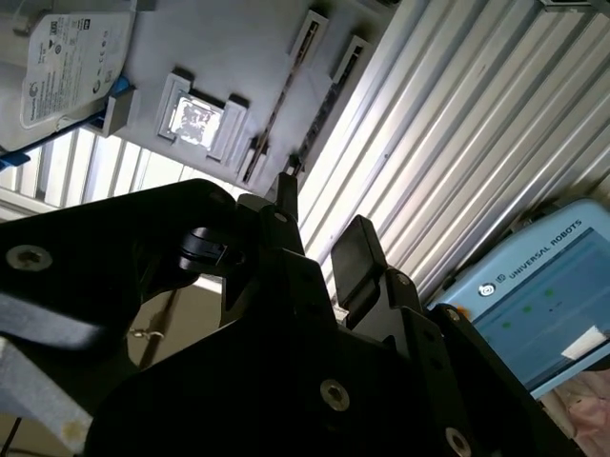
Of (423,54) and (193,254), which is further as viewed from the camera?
(423,54)

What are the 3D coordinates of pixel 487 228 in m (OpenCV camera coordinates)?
(0.189, 0.001, 0.387)

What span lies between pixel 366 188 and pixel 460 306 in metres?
0.16

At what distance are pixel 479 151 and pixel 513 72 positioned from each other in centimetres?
6.9

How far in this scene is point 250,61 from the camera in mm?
292

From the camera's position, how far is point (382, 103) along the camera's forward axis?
318mm

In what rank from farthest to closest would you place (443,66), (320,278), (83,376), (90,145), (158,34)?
(90,145) > (443,66) > (158,34) > (320,278) > (83,376)

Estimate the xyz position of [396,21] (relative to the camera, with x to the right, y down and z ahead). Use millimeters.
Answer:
(71, -158, 287)

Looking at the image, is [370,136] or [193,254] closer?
[193,254]

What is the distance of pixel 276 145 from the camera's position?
32.8 centimetres

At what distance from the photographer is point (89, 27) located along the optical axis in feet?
0.72

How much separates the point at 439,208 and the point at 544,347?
223mm

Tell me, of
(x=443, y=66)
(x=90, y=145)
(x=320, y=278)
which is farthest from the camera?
(x=90, y=145)

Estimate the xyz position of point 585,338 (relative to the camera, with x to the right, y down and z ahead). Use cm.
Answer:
(32.4, 12.8, 42.9)

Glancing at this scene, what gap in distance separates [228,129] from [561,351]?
1.475 feet

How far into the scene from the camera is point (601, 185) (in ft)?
1.19

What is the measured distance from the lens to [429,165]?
1.145 feet

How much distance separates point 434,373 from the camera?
7.8 cm

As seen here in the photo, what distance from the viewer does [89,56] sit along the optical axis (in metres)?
0.23

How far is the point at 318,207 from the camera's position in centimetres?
36.9

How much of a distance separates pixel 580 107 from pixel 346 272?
12.37 inches

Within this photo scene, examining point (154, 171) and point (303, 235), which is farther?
point (303, 235)

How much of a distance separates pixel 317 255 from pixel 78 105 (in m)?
0.25
